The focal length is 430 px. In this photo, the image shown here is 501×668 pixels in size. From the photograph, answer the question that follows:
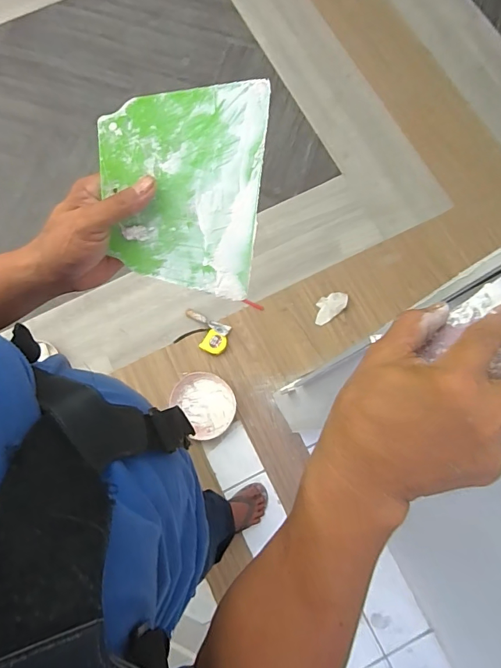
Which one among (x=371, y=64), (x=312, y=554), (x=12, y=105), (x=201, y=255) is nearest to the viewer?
(x=312, y=554)

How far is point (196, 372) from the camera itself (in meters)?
1.371

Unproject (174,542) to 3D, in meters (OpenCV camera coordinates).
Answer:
(-0.075, 0.198, 0.409)

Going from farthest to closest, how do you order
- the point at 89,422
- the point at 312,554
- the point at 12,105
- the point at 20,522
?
the point at 12,105 → the point at 89,422 → the point at 312,554 → the point at 20,522

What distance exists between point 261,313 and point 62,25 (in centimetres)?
143.0

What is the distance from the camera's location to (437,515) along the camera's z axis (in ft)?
4.880

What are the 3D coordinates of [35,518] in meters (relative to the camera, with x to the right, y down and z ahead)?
(-0.111, 0.094, 0.210)

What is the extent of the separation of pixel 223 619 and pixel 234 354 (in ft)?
3.652

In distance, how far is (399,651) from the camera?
125.8 centimetres

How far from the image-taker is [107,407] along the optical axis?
33.5 centimetres

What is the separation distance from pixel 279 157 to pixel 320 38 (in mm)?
605

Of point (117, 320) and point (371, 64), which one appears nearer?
point (117, 320)

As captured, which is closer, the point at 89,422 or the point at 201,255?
the point at 89,422

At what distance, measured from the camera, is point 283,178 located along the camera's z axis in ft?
5.154

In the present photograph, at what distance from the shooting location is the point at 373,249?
1.527 meters

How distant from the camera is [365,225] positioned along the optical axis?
155.6cm

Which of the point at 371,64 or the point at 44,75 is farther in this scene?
the point at 371,64

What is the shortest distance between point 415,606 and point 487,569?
0.762ft

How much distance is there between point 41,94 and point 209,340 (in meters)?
1.199

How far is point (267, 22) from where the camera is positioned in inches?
65.14

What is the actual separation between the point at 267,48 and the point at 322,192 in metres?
0.621

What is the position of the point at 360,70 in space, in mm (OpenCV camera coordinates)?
(445, -1095, 1792)

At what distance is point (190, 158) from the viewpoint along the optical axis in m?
0.336
